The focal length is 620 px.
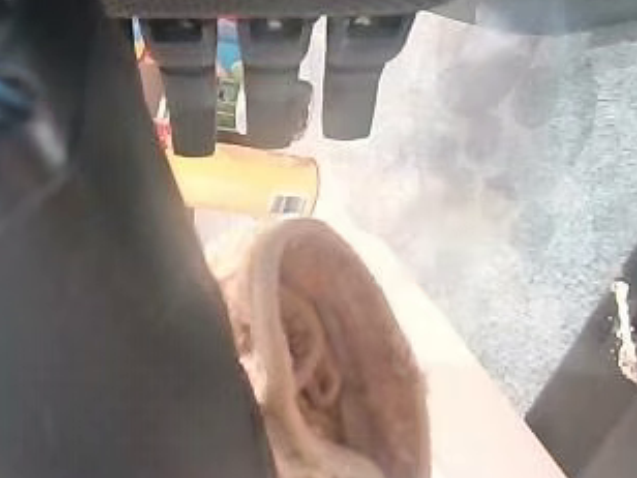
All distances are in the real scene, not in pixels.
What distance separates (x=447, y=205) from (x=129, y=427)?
2.882 ft

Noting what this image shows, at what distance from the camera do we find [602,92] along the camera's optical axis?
715 millimetres

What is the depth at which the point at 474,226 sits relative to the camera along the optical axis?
0.88 m

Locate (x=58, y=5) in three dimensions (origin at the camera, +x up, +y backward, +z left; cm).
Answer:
(2.2, -5.5, 2.5)

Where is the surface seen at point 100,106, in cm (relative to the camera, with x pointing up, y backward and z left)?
(1.4, -6.0, 2.2)

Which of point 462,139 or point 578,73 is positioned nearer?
point 578,73

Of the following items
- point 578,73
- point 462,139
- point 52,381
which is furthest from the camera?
point 462,139

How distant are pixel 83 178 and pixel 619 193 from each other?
729 mm

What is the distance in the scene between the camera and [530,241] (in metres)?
0.80

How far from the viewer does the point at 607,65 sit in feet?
2.32

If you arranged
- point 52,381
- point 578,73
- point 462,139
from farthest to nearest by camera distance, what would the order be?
point 462,139 > point 578,73 > point 52,381

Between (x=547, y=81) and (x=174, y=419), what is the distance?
0.78m

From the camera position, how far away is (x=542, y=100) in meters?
0.78

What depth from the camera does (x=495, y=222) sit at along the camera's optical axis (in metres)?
0.85

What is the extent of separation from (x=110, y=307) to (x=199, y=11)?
37 mm

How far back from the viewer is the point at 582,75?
0.73 m

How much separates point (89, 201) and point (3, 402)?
0.03 metres

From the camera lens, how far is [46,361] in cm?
6.7

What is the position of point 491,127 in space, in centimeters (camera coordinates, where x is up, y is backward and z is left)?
(15.0, -85.9, -22.3)

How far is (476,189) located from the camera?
0.88 meters

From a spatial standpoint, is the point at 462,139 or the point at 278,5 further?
the point at 462,139

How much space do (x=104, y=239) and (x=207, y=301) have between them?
0.02 meters
